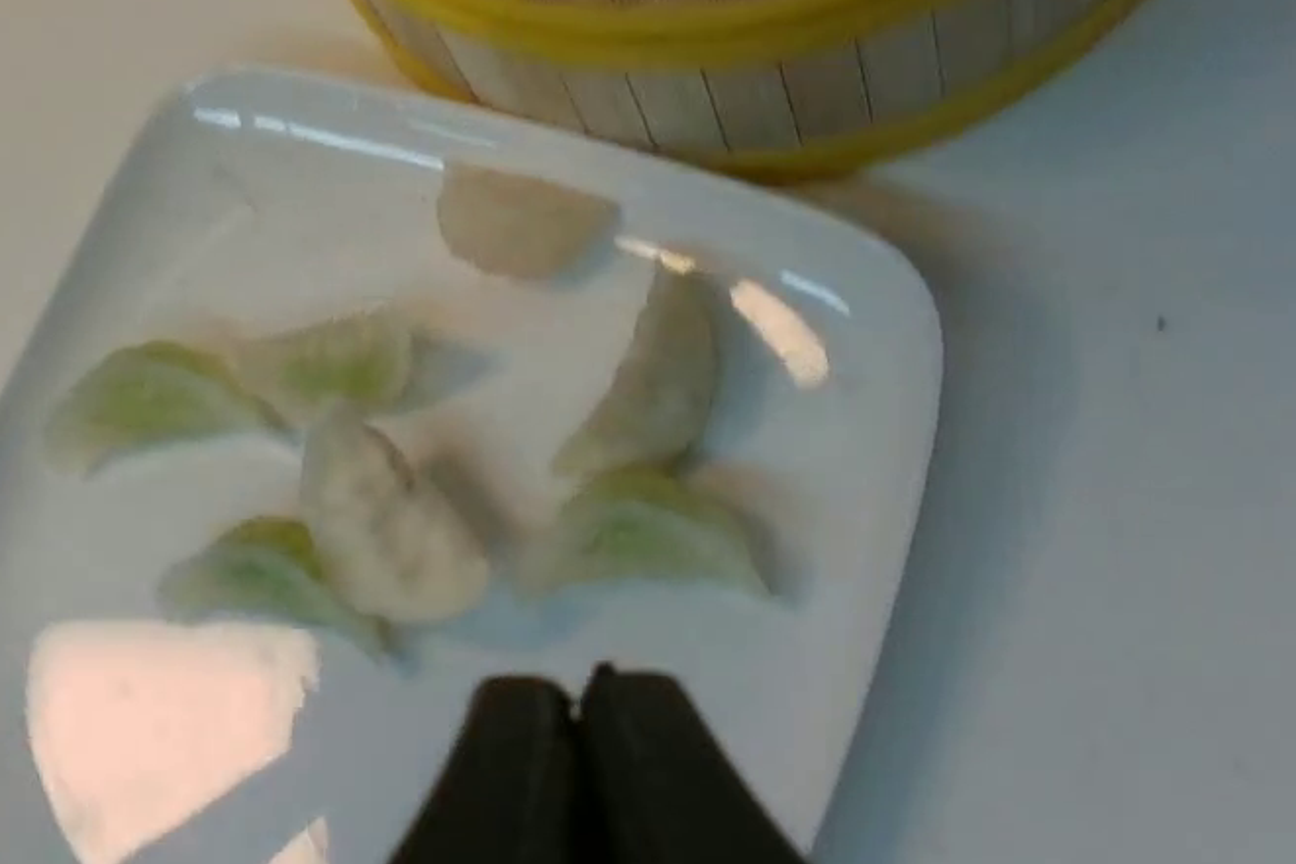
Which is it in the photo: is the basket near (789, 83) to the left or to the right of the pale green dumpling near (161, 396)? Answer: right
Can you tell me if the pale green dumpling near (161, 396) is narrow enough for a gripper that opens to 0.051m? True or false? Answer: true
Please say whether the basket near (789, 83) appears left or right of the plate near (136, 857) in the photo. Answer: right
